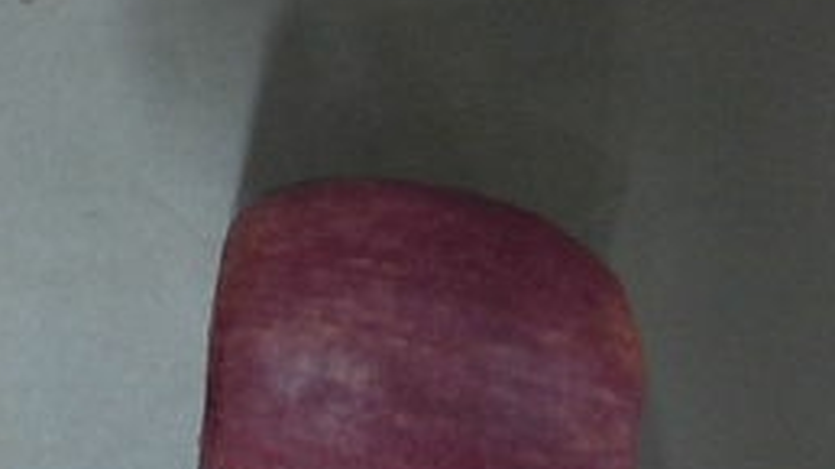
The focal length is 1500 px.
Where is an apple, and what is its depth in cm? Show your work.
Pixel: (425, 367)
Endpoints: (204, 410), (632, 446)
Size in pixels = sqrt((632 - 204)^2 + (446 - 410)^2) = 430 px
Physical size ≈ 6.2 cm
Distance = focal length * physical size / size in pixels = 1500 * 6.2 / 430 = 21.6 cm
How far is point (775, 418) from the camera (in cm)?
27.9
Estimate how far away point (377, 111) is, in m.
0.26
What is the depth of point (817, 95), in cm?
25.7
